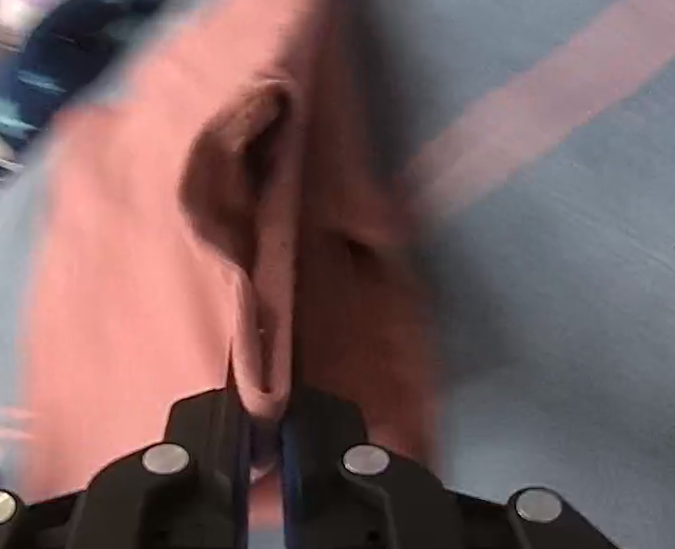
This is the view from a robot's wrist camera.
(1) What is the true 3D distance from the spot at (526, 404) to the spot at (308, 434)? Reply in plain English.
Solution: It's about 5.8 cm.
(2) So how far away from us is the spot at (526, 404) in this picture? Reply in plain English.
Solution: About 12.4 cm.
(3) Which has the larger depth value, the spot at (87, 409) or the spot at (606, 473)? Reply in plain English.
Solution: The spot at (87, 409) is the more distant one.
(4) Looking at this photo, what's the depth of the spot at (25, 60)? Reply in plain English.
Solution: The camera is 39.9 cm from the spot at (25, 60).
